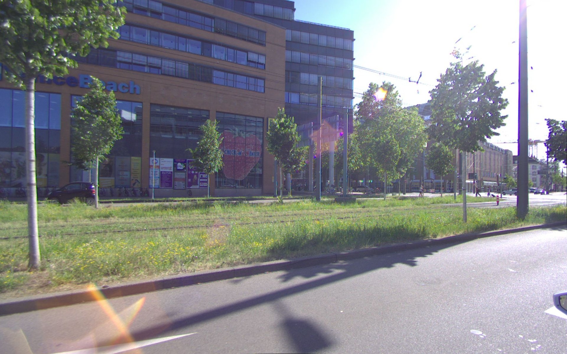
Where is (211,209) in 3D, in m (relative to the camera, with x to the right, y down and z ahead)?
(-3.85, 1.50, 14.97)

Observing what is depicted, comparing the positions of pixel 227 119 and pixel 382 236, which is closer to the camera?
pixel 382 236

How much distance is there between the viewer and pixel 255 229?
8.59 meters

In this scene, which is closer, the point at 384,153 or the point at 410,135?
the point at 384,153

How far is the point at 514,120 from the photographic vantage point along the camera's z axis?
11934mm

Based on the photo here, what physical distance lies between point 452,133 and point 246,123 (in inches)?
1281

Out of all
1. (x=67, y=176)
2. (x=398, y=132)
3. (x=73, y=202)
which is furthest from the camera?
(x=398, y=132)

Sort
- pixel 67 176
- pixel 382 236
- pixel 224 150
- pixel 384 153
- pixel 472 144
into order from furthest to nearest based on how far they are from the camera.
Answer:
pixel 224 150, pixel 67 176, pixel 384 153, pixel 472 144, pixel 382 236

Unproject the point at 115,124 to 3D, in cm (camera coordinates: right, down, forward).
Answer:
(-899, -275, 1536)

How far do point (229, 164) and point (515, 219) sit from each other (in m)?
31.9

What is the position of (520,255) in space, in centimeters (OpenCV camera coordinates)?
(489, 153, 606)

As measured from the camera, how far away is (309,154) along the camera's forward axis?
57.4m

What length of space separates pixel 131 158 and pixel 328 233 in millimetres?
32344

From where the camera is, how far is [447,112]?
33.5 feet

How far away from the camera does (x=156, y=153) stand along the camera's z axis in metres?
34.2

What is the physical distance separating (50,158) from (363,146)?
45087mm

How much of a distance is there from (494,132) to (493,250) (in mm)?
5212

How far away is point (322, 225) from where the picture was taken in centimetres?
798

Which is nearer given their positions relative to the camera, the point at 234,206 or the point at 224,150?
the point at 234,206

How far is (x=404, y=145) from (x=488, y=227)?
46.5 m

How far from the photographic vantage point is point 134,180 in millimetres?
33289

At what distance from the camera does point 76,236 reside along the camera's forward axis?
320 inches

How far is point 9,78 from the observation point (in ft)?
14.2
